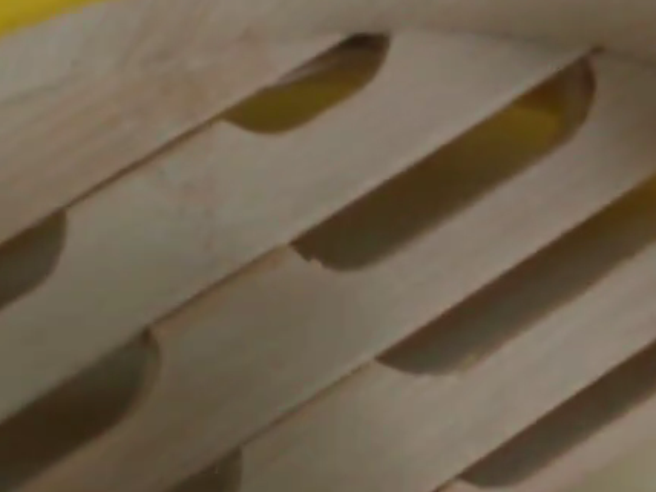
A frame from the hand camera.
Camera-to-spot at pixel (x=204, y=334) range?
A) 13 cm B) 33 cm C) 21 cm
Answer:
A)
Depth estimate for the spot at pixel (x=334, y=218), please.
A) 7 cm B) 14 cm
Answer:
B)
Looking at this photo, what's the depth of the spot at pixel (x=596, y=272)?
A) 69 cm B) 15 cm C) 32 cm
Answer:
B)
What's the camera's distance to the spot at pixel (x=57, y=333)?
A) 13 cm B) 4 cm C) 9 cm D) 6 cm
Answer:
A)
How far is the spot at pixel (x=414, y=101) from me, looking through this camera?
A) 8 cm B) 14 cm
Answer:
B)
